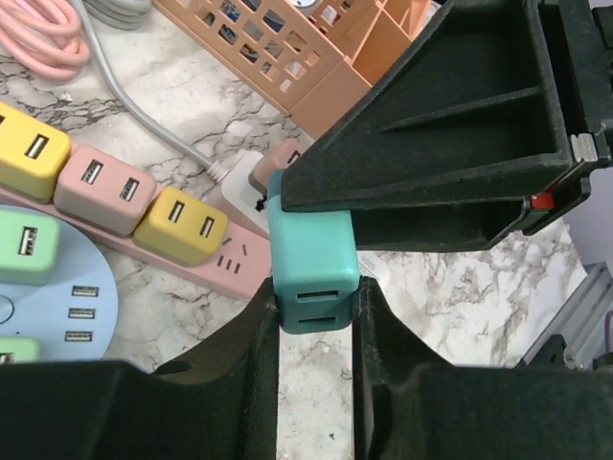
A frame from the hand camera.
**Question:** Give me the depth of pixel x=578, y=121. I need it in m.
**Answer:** 0.119 meters

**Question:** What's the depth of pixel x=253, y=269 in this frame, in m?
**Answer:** 0.290 meters

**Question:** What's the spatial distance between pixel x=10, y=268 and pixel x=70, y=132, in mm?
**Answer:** 126 millimeters

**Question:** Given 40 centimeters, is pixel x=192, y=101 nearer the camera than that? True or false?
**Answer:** true

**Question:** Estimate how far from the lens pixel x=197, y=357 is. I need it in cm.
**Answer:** 8.0 centimeters

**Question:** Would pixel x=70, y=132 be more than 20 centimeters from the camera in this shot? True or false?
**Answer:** true

